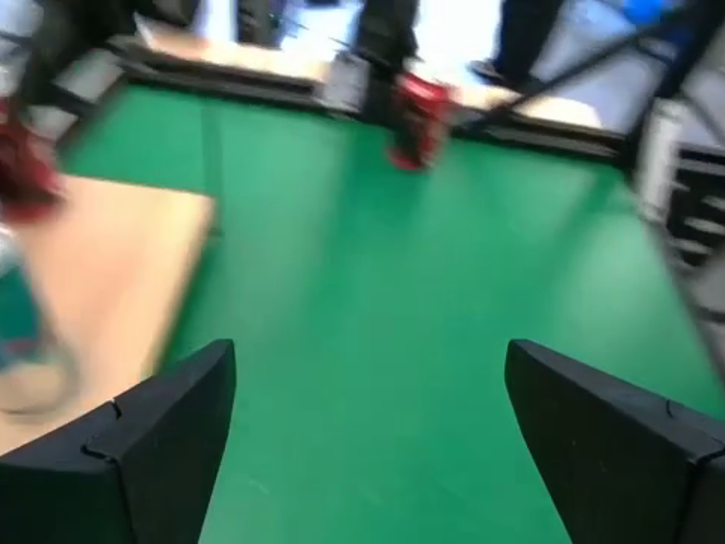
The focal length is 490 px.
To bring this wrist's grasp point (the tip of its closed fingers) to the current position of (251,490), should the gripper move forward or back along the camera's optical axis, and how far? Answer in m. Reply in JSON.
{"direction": "forward", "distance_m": 0.225}

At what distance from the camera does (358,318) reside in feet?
1.520

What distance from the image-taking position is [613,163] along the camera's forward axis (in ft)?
2.449

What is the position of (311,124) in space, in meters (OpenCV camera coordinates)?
(-0.074, -0.212, 0.705)

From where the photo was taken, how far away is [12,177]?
386 millimetres

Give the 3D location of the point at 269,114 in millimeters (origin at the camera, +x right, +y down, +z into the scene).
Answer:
(-136, -230, 707)

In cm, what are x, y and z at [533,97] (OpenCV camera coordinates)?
(22.6, -23.1, 66.7)

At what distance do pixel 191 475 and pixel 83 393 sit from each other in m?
0.301

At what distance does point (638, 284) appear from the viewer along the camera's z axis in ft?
1.854

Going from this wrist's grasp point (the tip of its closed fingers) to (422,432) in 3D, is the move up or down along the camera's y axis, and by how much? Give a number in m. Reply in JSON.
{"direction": "down", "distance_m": 0.107}

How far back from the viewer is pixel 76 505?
49mm

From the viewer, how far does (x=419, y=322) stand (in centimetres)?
47.3

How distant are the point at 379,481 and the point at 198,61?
2.241ft

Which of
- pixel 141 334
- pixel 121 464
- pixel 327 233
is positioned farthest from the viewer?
pixel 327 233

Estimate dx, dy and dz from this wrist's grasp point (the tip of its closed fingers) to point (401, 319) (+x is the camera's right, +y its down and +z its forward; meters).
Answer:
(0.034, 0.025, 0.362)

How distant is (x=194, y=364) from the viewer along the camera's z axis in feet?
0.292

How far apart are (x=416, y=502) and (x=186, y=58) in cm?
72.0

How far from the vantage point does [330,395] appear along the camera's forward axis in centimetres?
40.0

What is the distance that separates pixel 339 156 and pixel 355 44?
0.477 ft

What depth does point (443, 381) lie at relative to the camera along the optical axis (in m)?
0.428

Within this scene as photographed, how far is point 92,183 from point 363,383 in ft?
1.079

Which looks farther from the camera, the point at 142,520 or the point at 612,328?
the point at 612,328

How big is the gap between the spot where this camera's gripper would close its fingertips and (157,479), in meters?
0.053

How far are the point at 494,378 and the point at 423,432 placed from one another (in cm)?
9.1

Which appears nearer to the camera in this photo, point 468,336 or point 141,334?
point 141,334

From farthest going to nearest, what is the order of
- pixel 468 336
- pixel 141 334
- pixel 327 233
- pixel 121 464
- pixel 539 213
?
pixel 539 213 > pixel 327 233 > pixel 468 336 > pixel 141 334 > pixel 121 464

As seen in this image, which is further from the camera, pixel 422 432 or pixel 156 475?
pixel 422 432
